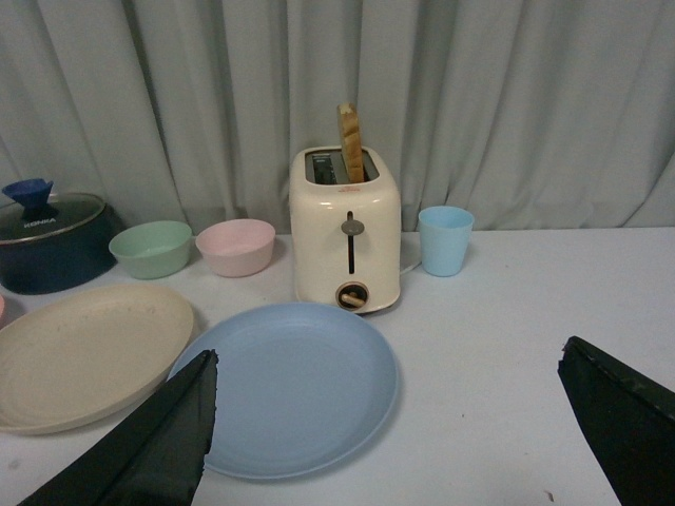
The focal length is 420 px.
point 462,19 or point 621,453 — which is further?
point 462,19

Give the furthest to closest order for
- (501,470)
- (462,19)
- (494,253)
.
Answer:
(494,253) → (462,19) → (501,470)

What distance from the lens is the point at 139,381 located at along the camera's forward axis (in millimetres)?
444

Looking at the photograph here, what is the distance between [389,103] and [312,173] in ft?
0.535

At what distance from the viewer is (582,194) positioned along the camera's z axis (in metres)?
0.686

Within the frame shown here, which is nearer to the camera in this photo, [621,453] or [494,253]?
[621,453]

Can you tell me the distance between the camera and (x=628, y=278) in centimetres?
59.2

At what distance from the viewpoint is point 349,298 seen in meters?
0.503

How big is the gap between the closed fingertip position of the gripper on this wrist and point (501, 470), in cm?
32.6

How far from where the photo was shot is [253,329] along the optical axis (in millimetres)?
496

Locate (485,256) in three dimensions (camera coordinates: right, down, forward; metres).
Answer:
(0.230, -0.002, 0.653)

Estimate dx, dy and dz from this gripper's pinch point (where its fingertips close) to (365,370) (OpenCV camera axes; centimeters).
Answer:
(2.1, 9.6, 34.2)

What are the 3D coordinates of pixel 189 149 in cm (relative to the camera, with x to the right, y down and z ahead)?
(-22.7, -16.7, 64.0)

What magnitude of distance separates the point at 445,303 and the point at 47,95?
0.626 meters

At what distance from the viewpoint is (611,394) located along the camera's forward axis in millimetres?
83

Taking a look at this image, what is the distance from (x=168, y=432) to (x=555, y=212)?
0.752 meters

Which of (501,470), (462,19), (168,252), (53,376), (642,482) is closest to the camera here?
(642,482)

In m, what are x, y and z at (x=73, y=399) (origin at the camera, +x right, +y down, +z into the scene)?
(-0.270, 0.144, 0.424)

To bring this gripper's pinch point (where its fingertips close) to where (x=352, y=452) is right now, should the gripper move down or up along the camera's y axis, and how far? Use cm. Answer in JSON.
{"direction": "down", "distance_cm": 13.9}

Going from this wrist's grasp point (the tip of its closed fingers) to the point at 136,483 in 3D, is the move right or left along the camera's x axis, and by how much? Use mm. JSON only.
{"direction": "left", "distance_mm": 40}

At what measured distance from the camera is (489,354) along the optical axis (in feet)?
1.550

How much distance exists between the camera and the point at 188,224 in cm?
71.4

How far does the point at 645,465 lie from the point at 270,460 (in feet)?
1.094

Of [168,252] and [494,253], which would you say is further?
[494,253]

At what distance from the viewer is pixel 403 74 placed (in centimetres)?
56.3

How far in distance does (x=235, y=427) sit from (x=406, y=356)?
0.196 m

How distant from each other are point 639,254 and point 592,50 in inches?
12.36
